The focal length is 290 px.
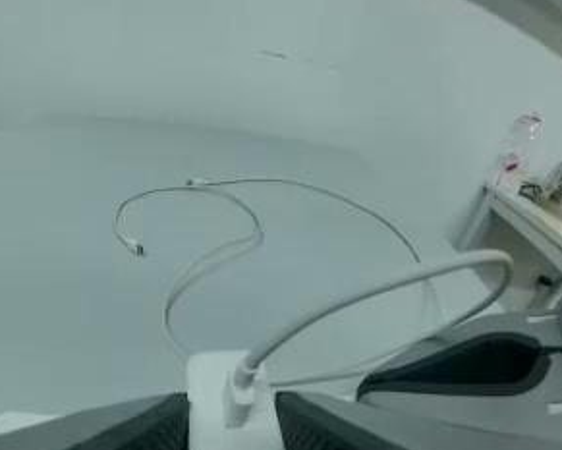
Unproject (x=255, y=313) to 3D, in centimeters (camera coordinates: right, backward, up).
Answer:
(-2.0, -24.0, -7.6)

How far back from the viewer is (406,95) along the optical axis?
3.060 feet

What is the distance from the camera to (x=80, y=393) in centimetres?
13.9

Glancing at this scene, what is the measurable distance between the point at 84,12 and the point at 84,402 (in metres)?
1.18

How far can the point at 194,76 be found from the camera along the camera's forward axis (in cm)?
88.8

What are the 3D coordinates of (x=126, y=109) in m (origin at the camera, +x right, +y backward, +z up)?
(-0.531, -0.915, 0.424)

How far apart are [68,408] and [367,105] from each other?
1.06 metres

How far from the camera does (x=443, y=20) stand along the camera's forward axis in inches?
32.07

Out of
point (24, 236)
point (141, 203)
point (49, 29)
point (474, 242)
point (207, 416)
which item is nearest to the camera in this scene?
point (207, 416)

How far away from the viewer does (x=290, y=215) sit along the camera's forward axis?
1.384ft

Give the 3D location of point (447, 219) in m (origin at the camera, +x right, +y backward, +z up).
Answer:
(0.679, -1.144, 0.033)

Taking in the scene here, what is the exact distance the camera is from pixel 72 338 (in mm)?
170

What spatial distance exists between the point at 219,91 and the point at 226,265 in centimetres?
80.6

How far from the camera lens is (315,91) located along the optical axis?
0.93m

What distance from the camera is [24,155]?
17.62 inches

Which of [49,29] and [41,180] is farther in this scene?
[49,29]

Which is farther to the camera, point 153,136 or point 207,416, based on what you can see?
point 153,136

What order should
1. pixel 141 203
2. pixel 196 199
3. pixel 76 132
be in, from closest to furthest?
pixel 141 203, pixel 196 199, pixel 76 132

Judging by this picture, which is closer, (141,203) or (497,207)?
(141,203)

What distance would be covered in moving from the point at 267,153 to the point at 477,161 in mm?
857

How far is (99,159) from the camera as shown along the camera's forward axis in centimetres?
48.1

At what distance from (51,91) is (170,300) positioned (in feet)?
3.77

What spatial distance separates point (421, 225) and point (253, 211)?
305mm
